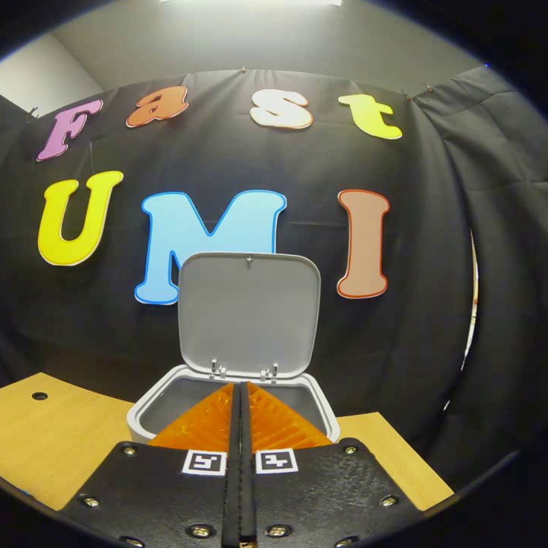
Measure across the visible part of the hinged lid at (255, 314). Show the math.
Physical size ≈ 18.3 cm
Endpoints: (177, 311), (318, 318)
Apparent size = √((318 - 177)² + (318 - 311)²) = 141 px
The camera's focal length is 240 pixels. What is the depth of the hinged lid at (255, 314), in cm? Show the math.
Depth = focal length × physical size / apparent size = 240 × 18.3 / 141 = 31.1 cm
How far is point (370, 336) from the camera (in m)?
0.528
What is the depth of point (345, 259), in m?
0.505
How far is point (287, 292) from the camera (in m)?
0.291
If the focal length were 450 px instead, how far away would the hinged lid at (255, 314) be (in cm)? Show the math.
Depth = focal length × physical size / apparent size = 450 × 18.3 / 141 = 58.4 cm
